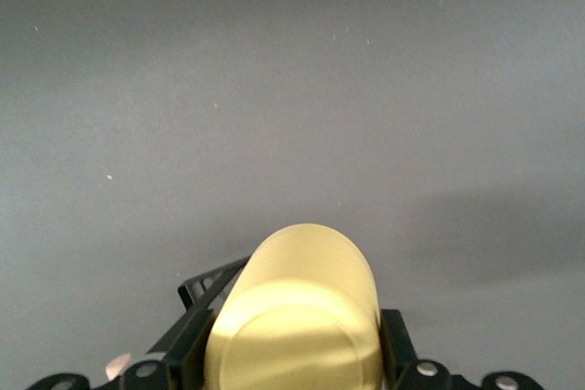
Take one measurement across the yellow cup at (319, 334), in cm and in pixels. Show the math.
Physical span ≈ 5.5 cm
Opposite edges: (210, 334), (379, 334)
Apparent span = 379 - 210 = 169 px
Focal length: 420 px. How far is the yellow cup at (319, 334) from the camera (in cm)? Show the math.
Distance = focal length × physical span / apparent span = 420 × 5.5 / 169 = 13.7 cm
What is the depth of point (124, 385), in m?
0.107
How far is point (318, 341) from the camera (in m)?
0.131
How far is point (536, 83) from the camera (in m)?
0.316
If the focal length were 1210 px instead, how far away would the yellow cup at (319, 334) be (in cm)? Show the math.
Distance = focal length × physical span / apparent span = 1210 × 5.5 / 169 = 39.4 cm
